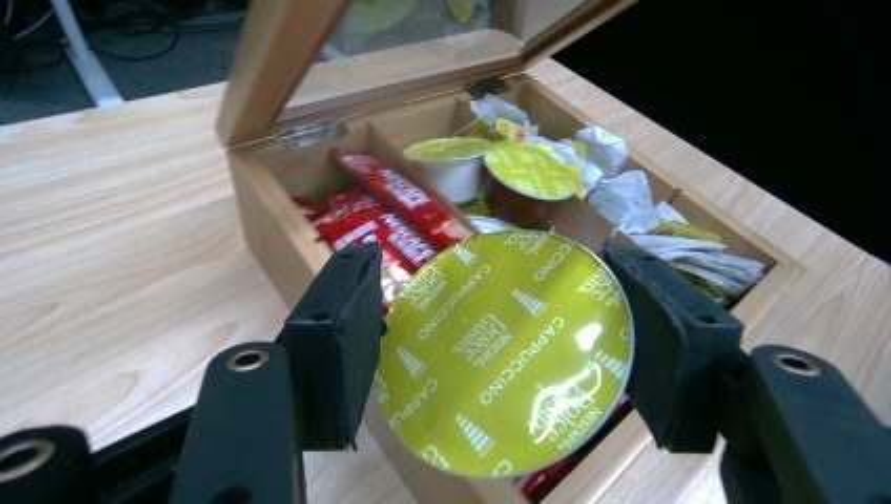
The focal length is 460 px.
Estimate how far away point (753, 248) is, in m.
0.26
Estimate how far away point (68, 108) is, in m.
1.28
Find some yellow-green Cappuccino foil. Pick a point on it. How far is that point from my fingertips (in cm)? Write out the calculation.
Where the fingertips would meet: at (484, 282), depth: about 11.4 cm
Yellow-green Cappuccino foil: at (509, 341), depth: about 8.2 cm
Ahead = object depth - fingertip depth = 8.2 - 11.4 = -3.2 cm
Right of the fingertips: about 0.2 cm
Down from the fingertips: about 0.8 cm
Distance = sqrt(ahead^2 + right^2 + down^2) = sqrt((-3.2)^2 + 0.2^2 + 0.8^2) = 3.3 cm
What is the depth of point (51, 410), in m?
0.21
